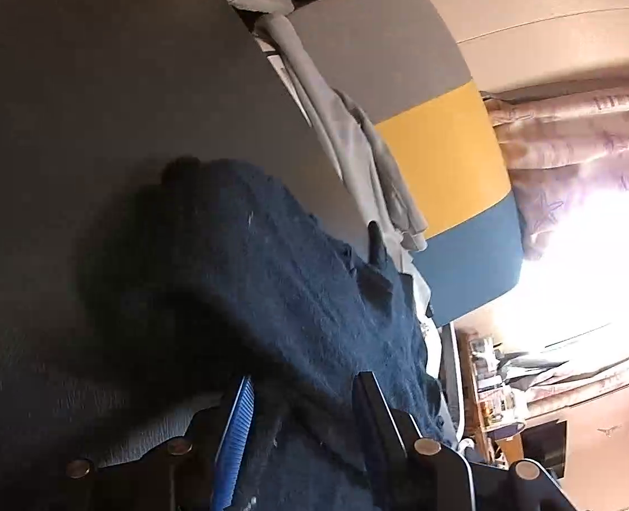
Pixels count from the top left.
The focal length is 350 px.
Along the camera's viewing axis, the spot at (245, 396) is 10.2cm out.
The scene depth at the spot at (226, 319) is 11.1cm.
Of the spot at (45, 163) and the spot at (133, 225), nearest the camera position is the spot at (45, 163).
